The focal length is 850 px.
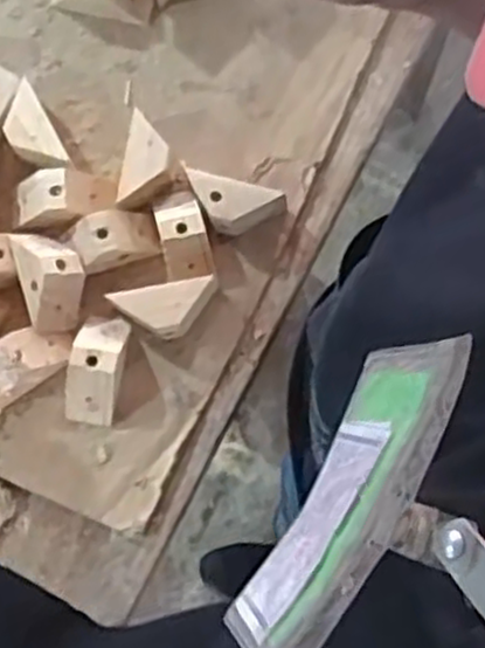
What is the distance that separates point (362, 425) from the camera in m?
0.27

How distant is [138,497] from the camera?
662mm

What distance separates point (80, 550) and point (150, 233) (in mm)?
257

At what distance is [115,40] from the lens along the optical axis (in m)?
0.76

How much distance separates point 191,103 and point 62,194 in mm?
143

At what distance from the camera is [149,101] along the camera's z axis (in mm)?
743

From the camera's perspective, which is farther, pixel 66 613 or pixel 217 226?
pixel 217 226

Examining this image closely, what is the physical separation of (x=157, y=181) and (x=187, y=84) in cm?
11.0

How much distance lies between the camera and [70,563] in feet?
2.16

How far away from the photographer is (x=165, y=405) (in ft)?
2.23

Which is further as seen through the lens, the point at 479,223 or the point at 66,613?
the point at 66,613

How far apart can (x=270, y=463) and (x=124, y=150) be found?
0.91 meters

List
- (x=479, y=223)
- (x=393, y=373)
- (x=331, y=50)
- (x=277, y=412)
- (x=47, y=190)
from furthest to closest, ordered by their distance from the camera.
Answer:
(x=277, y=412)
(x=331, y=50)
(x=47, y=190)
(x=479, y=223)
(x=393, y=373)

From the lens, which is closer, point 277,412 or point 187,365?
point 187,365

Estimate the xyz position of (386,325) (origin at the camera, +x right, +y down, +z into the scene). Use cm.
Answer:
(4.9, 0.1, 28.7)

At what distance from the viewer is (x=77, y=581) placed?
658mm

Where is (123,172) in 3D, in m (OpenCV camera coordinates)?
(-0.094, -0.120, 0.689)

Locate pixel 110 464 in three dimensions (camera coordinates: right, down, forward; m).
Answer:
(-0.101, 0.108, 0.666)

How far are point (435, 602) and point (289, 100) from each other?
62.6 cm

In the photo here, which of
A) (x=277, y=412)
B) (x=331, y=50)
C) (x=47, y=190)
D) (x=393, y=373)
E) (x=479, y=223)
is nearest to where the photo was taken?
(x=393, y=373)

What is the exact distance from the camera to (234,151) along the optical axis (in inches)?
28.90

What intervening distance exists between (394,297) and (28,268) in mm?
438

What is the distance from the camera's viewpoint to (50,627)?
0.38 meters
